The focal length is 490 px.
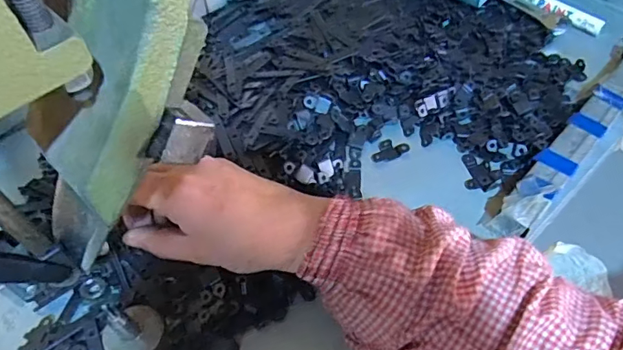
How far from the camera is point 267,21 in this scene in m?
0.545

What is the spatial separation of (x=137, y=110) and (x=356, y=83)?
30.7 cm

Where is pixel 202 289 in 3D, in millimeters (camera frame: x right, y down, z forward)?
(-77, 83, 356)

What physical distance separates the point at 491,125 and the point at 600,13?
0.247 meters

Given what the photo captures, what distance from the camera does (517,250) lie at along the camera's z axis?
0.307 metres

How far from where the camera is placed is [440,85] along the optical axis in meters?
0.462

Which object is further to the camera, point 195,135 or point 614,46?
point 614,46

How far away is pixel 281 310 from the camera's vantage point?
13.92 inches

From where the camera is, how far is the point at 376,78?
0.470 metres

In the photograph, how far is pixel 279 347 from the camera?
341 mm

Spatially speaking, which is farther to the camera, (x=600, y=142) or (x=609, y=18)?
(x=609, y=18)

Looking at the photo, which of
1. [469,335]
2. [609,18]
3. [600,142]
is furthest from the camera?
[609,18]

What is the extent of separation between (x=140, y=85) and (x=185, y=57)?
20 millimetres

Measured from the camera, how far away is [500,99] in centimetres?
45.9

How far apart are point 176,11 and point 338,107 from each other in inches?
11.21

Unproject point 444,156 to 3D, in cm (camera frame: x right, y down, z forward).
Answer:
(11.9, -1.6, 43.4)

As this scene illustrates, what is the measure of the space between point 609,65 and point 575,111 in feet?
0.319

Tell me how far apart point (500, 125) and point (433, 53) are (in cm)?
10.8

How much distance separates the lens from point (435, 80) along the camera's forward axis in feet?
1.538

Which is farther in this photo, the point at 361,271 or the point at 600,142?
the point at 600,142

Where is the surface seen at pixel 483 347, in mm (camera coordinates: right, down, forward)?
(104, 103, 278)

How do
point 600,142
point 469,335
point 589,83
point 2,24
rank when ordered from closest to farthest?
point 2,24, point 469,335, point 600,142, point 589,83

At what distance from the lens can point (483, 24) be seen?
0.531 meters
